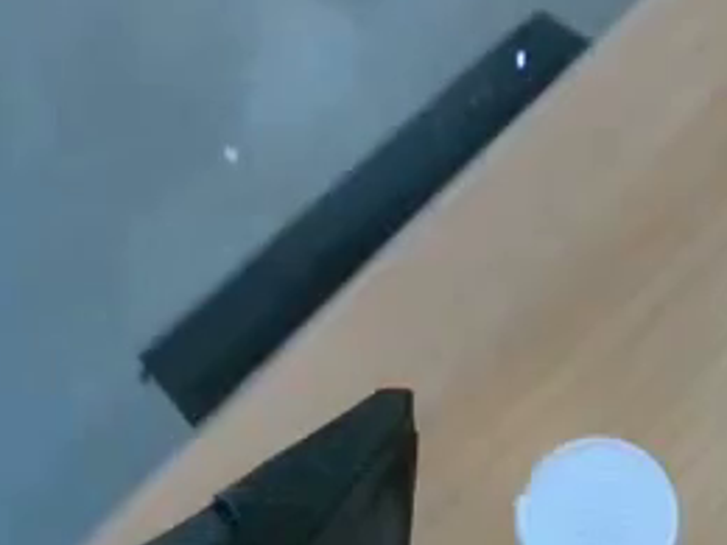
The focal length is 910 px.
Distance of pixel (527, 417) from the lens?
About 21.2 centimeters from the camera.
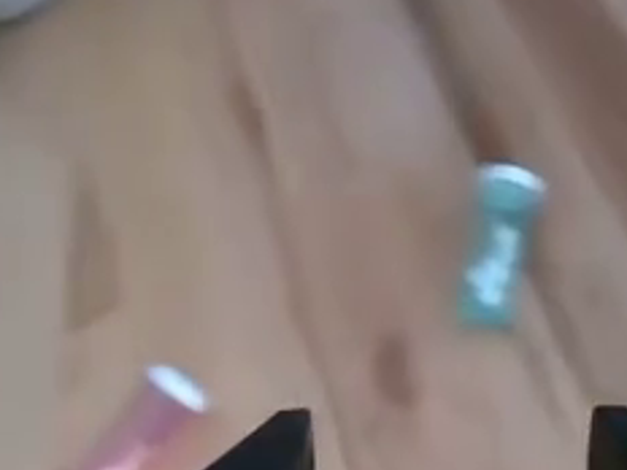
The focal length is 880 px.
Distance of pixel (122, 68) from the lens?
About 52.2 centimeters from the camera.
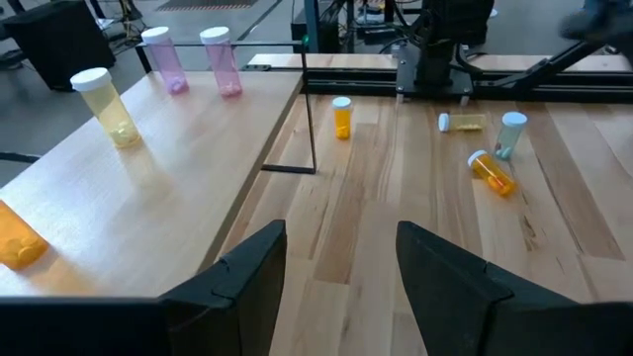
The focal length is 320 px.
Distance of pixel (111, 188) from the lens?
About 23.8 centimeters from the camera.
